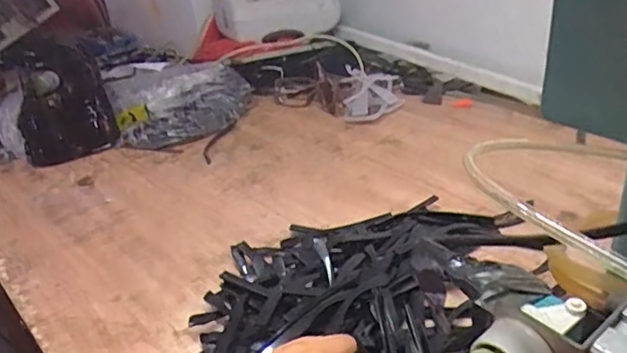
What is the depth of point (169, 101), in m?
1.094
